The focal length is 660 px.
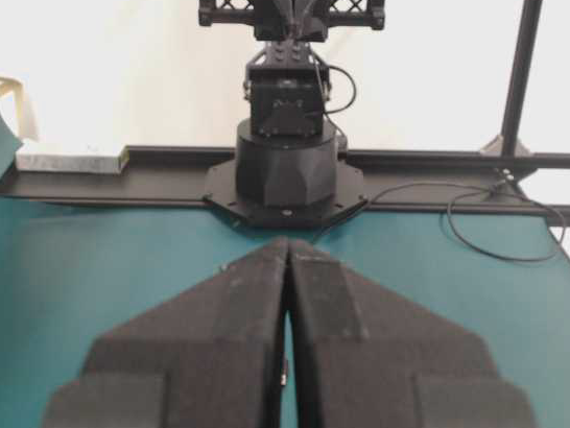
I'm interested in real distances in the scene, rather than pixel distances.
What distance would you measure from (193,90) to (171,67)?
61mm

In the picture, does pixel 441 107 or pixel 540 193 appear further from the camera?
pixel 441 107

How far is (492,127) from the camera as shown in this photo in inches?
51.93

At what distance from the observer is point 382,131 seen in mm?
1339

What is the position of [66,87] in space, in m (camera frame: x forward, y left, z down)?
(1.332, 0.442, -0.257)

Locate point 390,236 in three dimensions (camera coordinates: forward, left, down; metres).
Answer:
(0.782, -0.124, 0.026)

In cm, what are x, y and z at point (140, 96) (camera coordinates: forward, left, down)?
(133.5, 29.2, -23.7)

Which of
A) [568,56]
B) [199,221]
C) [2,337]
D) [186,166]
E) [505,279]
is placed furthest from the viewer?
[568,56]

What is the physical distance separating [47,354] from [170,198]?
0.309 meters

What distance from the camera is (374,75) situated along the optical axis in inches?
50.85

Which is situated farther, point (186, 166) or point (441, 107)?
point (441, 107)

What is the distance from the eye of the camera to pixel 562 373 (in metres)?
0.580

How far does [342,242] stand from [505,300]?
0.190 metres

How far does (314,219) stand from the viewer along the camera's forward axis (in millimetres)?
796

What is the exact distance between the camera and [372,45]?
1267mm

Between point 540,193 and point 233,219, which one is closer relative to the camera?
point 233,219

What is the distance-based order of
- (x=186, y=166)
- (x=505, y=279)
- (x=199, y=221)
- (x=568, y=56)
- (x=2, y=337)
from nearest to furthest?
(x=2, y=337)
(x=505, y=279)
(x=199, y=221)
(x=186, y=166)
(x=568, y=56)

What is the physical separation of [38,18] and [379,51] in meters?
0.660

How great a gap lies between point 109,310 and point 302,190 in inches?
11.28

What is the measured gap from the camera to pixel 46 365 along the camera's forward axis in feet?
1.896

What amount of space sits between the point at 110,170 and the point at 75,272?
26.3 cm

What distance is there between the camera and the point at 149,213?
826 millimetres

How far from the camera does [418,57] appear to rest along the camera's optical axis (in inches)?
49.85
